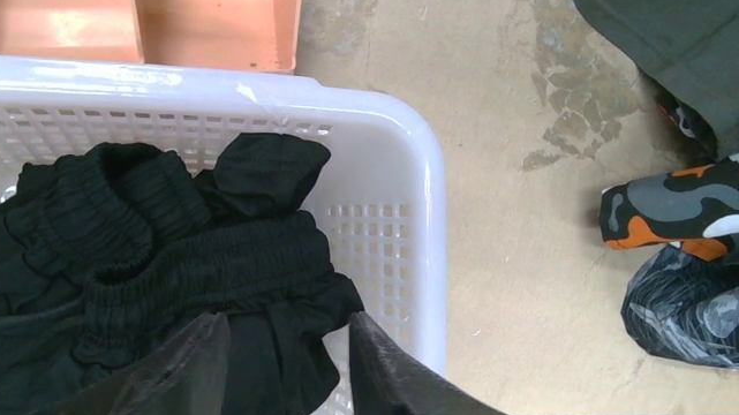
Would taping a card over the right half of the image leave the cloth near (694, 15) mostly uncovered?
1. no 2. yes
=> 1
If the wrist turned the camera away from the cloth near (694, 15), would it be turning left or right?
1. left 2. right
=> 1
